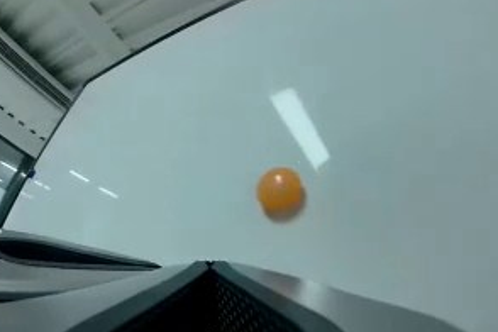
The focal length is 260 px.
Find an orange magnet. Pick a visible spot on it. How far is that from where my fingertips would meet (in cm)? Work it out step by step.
Where the fingertips would meet: at (197, 259), depth ≈ 10.7 cm
Orange magnet: at (282, 193), depth ≈ 15.5 cm
Forward = object depth − fingertip depth = 15.5 − 10.7 = 4.8 cm
Right of the fingertips ≈ 5.0 cm
Down from the fingertips ≈ -1.9 cm
Total distance = √(forward² + right² + down²) = √(4.8² + 5.0² + (-1.9)²) = 7.2 cm
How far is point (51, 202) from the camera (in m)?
0.353
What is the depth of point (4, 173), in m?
3.569
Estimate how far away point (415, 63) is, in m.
0.158
